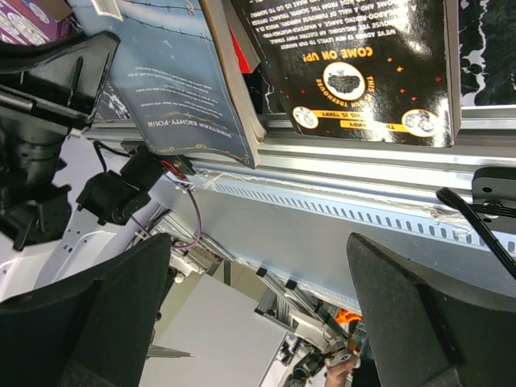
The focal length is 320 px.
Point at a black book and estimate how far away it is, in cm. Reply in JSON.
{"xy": [363, 64], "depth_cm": 19.1}
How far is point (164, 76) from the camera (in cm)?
29.0
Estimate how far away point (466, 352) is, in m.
0.062
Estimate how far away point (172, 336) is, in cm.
236.6
